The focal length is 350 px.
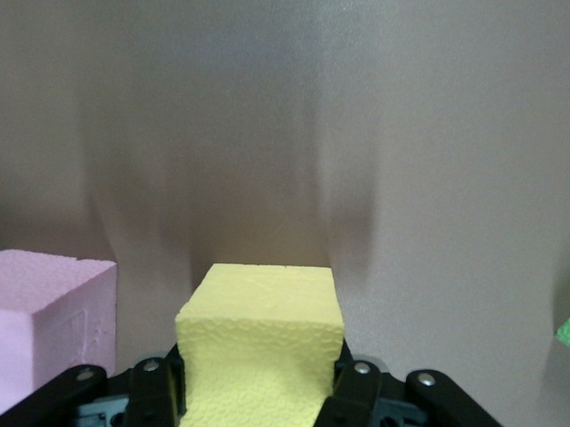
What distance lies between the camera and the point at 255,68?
0.533 feet

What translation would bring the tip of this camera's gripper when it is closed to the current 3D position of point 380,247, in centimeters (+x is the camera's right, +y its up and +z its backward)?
(5.7, 4.7, -1.1)

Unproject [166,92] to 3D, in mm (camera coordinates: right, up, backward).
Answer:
(-58, 60, -165)

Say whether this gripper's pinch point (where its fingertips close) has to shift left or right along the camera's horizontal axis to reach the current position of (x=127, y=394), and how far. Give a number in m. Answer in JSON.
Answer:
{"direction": "left", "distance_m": 0.036}

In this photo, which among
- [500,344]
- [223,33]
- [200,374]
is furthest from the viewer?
[500,344]

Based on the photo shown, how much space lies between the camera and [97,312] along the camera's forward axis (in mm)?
165

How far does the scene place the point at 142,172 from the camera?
6.75 inches

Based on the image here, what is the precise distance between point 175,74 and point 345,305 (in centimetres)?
14.2

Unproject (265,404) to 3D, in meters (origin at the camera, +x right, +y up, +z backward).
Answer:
(-0.008, -0.067, -0.122)

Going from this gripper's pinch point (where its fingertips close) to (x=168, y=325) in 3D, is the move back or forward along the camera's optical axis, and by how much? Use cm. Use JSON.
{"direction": "forward", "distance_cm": 2.0}

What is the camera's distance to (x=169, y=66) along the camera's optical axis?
163 millimetres

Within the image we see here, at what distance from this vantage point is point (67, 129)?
16.9 cm

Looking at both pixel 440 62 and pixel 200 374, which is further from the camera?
pixel 440 62

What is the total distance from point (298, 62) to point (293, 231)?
0.266 ft

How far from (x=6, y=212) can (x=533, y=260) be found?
27.1 centimetres

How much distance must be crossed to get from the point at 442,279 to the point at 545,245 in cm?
5.4

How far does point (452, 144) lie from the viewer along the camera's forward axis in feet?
0.545

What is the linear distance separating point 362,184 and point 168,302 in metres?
0.118

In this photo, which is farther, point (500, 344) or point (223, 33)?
point (500, 344)

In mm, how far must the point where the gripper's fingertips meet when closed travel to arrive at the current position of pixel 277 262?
41

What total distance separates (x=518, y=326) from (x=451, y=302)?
0.038 metres

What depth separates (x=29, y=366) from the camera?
0.411 feet

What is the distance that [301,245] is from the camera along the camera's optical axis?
0.176m

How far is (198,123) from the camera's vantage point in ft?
0.548

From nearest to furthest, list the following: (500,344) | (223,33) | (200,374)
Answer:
(200,374) → (223,33) → (500,344)

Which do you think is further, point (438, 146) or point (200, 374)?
point (438, 146)

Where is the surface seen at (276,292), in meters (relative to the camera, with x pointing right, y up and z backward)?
(-0.005, -0.031, -0.142)
